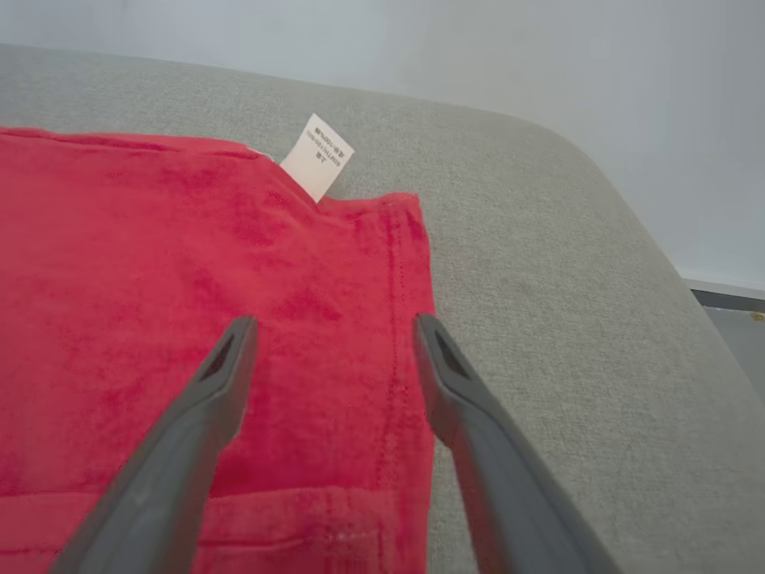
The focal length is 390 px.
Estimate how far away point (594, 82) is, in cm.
43.8
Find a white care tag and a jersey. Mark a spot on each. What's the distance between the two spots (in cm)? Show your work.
White care tag: pixel (318, 156), depth ≈ 17.4 cm
Jersey: pixel (77, 240), depth ≈ 15.3 cm
Gap across the image ≈ 10.2 cm
Depth gap = 17.4 − 15.3 = 2.1 cm
Straight-line distance = √(gap across the image² + depth gap²) = √(10.2² + 2.1²) = 10.4 cm
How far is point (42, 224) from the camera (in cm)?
15.4
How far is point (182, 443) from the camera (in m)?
0.071
